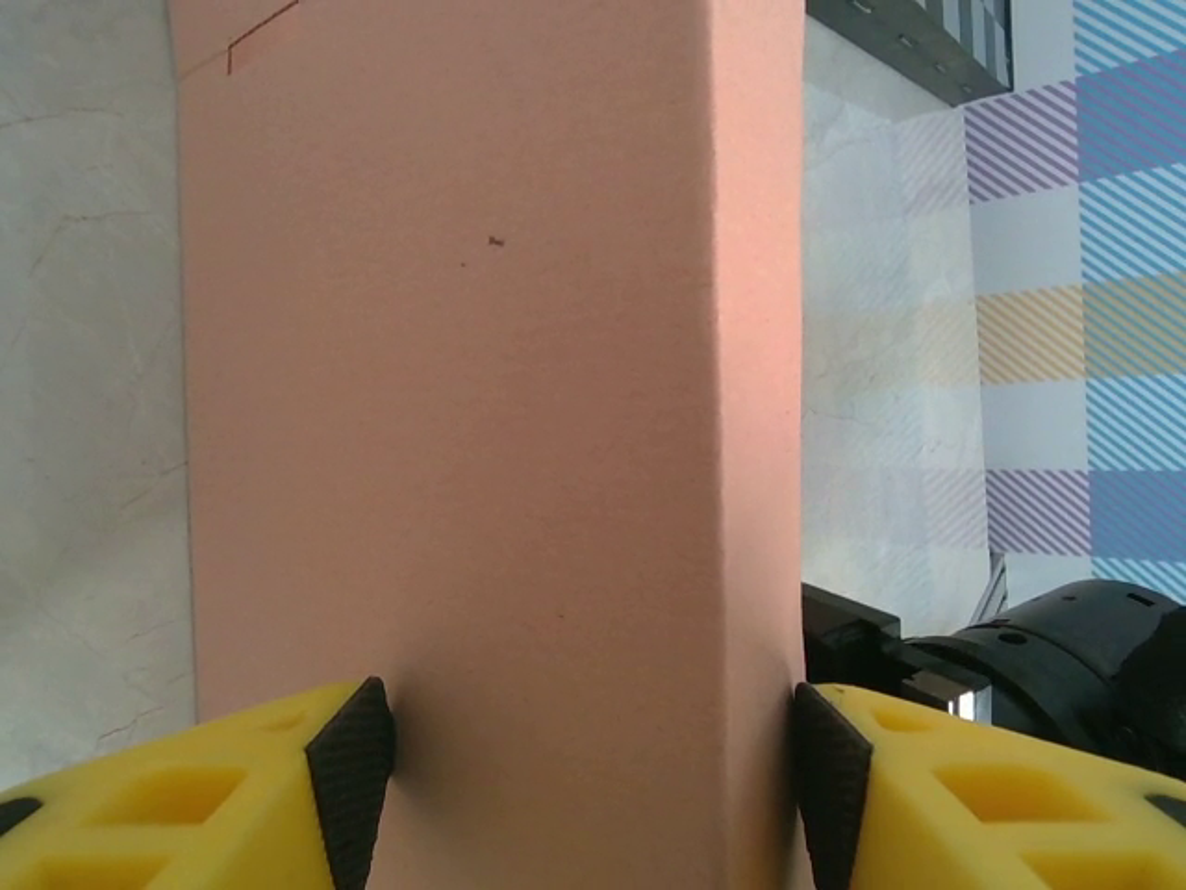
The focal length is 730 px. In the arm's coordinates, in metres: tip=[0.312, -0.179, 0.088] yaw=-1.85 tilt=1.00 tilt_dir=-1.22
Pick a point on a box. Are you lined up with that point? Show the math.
Box: pixel (482, 371)
Going straight down, the gripper lands at: (588, 723)
Offset right in the image ≈ -0.018 m
Offset up in the image ≈ 0.043 m
Image right, in the arm's axes = (cos(yaw), sin(yaw)) = (cos(-1.85), sin(-1.85)) = (-0.276, -0.961)
Image up, in the arm's axes = (-sin(yaw), cos(yaw)) = (0.961, -0.276)
Move = offset right × image right + offset up × image up = -0.018 × (-0.276, -0.961) + 0.043 × (0.961, -0.276) = (0.046, 0.005) m
Target = tip + move = (0.312, -0.179) + (0.046, 0.005) = (0.358, -0.174) m
Length of the move = √(0.046² + 0.005²) = 0.046 m
Lined up (within 0.02 m)? 0.046 ≥ 0.02, so no
